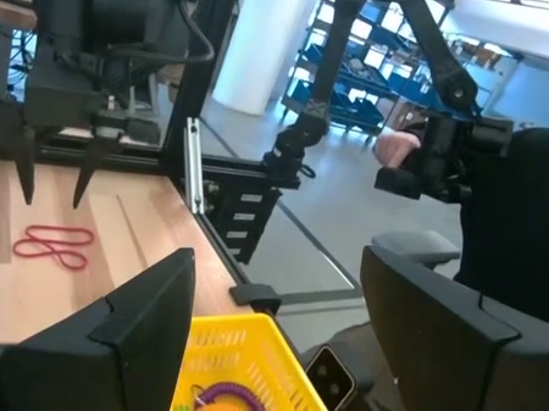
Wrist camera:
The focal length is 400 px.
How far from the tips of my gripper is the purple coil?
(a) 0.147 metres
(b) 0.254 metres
b
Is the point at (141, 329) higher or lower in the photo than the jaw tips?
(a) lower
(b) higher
a
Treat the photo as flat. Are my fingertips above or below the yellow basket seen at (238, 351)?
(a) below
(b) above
b
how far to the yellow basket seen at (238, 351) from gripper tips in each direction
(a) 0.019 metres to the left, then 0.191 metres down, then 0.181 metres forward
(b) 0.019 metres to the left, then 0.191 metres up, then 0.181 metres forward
a
